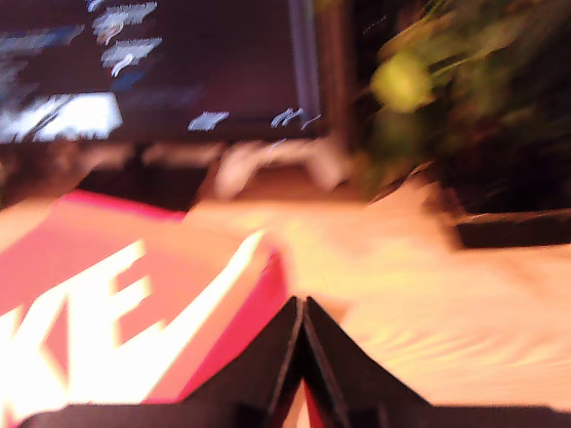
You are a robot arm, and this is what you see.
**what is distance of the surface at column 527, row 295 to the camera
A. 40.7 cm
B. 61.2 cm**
A

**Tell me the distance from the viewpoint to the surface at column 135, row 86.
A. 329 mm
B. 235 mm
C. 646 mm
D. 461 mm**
D

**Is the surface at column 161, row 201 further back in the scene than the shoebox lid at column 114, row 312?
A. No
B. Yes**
B

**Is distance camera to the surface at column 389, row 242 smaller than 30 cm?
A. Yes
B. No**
B

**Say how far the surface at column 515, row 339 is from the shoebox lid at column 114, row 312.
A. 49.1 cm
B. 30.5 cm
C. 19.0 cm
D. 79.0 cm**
B

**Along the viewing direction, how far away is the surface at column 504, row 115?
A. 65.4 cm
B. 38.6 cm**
B

